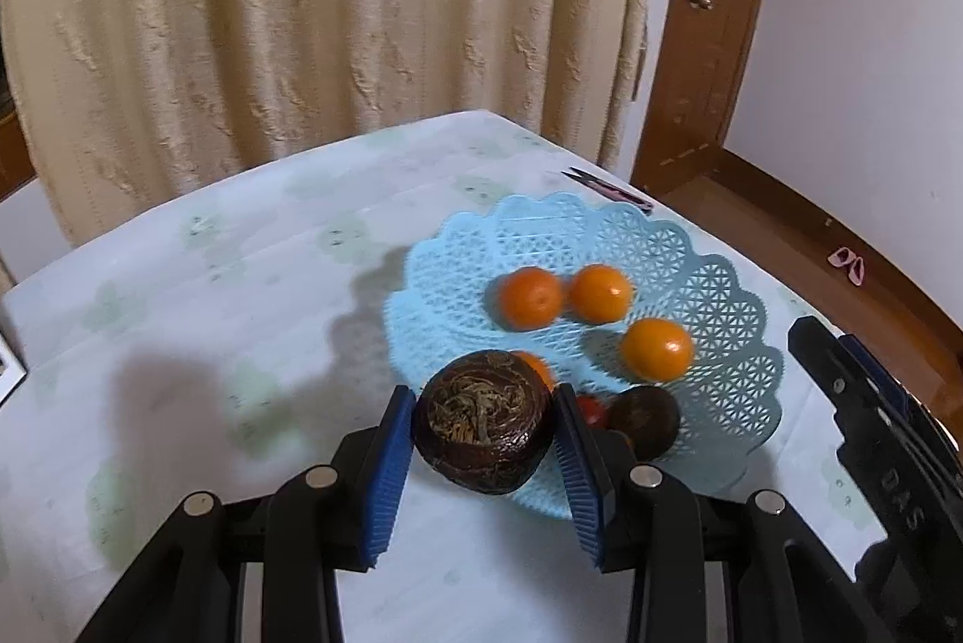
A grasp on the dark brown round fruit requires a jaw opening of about 3.8cm.
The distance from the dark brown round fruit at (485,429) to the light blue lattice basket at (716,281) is 21.1cm.
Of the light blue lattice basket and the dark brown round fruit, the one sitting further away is the light blue lattice basket.
